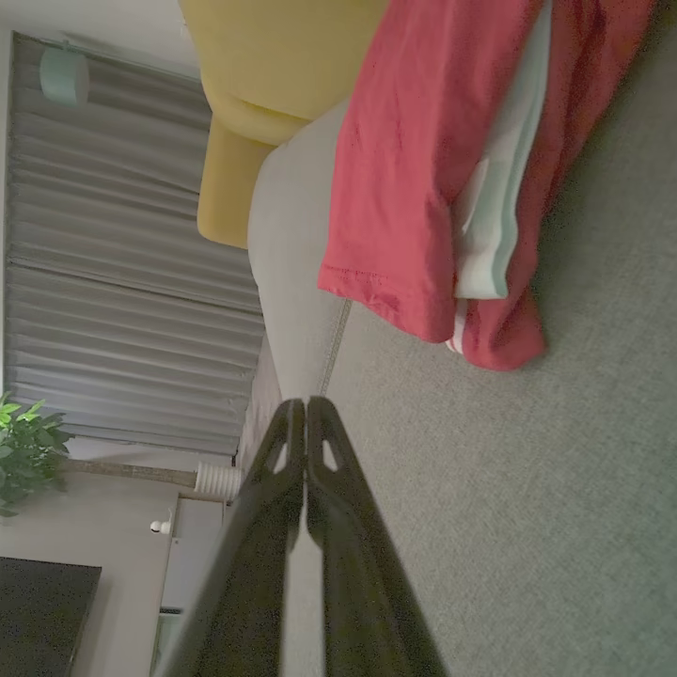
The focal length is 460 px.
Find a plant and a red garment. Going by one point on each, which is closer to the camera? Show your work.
Plant: pixel (19, 443), depth ~ 317.0 cm
Red garment: pixel (445, 53), depth ~ 16.4 cm
Depths: 16.4 < 317.0
Closer to the camera: red garment
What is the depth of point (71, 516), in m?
3.25
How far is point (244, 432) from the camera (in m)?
4.04
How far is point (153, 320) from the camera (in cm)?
383.1
